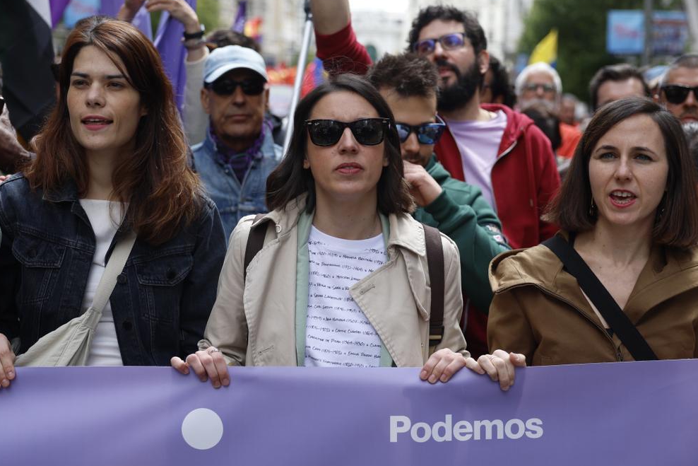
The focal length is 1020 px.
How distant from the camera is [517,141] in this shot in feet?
15.0

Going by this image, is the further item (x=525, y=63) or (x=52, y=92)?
(x=525, y=63)

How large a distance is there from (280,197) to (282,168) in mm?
125

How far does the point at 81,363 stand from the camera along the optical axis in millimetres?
3027

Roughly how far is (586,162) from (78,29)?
5.52 feet

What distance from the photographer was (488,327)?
315 centimetres

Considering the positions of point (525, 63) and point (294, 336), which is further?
point (525, 63)

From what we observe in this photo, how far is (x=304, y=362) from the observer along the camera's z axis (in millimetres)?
3015

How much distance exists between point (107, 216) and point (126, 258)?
17 cm

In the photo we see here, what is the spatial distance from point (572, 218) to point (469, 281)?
1.77 ft

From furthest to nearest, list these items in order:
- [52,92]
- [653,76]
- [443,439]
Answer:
1. [653,76]
2. [52,92]
3. [443,439]

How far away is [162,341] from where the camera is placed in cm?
315

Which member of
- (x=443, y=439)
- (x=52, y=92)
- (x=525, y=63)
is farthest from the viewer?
(x=525, y=63)

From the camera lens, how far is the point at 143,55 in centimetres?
326

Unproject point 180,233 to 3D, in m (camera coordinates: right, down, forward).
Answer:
(-0.53, 0.00, 3.21)

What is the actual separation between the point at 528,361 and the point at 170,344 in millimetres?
1110

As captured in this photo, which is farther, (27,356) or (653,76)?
(653,76)

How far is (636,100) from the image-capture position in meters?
3.23

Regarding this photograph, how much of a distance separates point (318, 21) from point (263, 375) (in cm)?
202

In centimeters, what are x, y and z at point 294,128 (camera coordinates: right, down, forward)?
(-18, -34, 333)

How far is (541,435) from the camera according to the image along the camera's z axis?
2867 millimetres

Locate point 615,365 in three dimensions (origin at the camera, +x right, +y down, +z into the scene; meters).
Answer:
(0.76, 0.38, 2.90)

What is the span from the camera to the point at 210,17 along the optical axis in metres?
47.3
